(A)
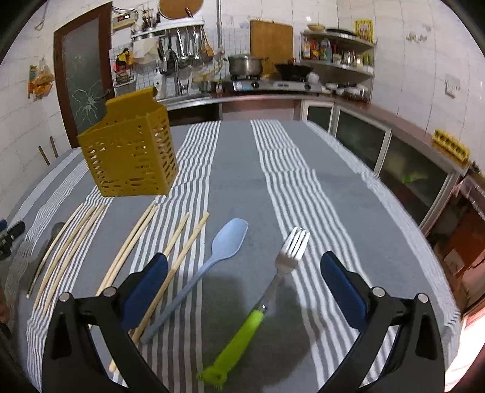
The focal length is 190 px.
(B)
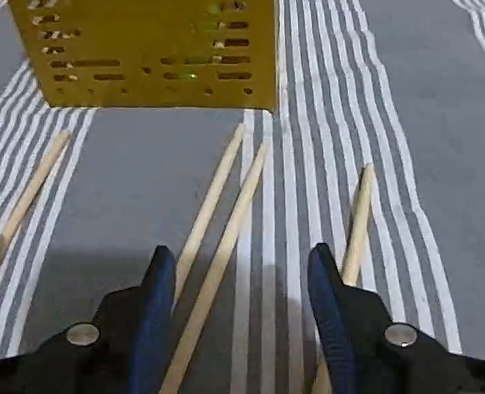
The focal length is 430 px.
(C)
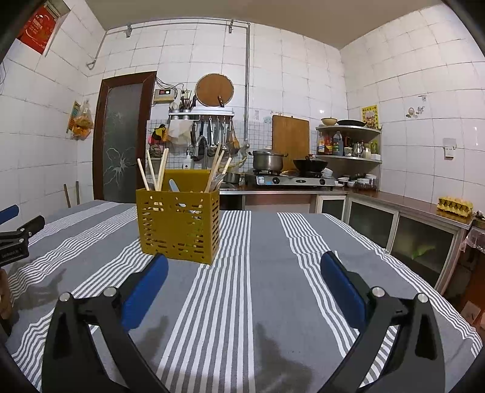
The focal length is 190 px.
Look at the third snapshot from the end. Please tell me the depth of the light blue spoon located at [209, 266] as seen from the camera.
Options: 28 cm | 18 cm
18 cm
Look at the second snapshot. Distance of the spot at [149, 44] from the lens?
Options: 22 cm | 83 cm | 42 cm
22 cm
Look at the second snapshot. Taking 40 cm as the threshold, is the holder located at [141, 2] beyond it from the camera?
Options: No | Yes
No
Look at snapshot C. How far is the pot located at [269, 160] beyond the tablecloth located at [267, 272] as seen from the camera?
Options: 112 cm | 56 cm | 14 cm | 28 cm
112 cm
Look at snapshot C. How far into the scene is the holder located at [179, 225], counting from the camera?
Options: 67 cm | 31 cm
31 cm
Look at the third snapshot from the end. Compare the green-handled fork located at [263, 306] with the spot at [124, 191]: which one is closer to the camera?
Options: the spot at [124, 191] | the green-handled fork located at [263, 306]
the green-handled fork located at [263, 306]
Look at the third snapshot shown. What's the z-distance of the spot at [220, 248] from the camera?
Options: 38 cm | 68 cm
38 cm
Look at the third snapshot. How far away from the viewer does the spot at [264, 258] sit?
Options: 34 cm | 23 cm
34 cm
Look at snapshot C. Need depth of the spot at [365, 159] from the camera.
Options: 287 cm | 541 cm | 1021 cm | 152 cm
152 cm
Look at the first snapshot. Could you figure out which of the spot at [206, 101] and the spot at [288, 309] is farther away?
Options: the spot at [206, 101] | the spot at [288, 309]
the spot at [206, 101]
